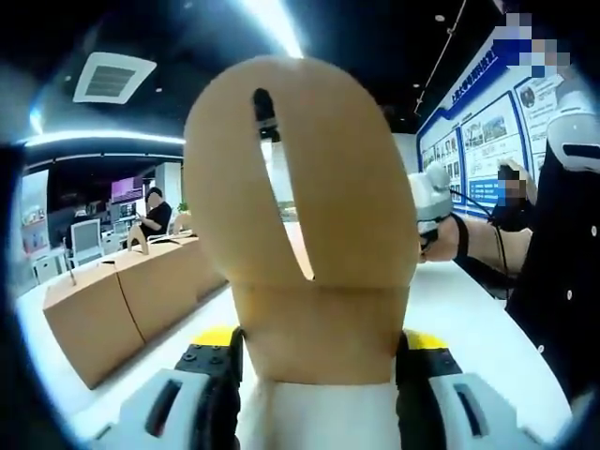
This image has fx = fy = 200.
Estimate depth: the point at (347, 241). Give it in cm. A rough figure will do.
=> 7 centimeters
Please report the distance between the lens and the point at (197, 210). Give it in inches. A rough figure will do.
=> 3 inches
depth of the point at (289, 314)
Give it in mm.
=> 89 millimeters
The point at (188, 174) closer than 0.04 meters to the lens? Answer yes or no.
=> no
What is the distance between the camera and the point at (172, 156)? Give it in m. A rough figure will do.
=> 3.99 meters
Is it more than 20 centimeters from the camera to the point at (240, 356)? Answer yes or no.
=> no
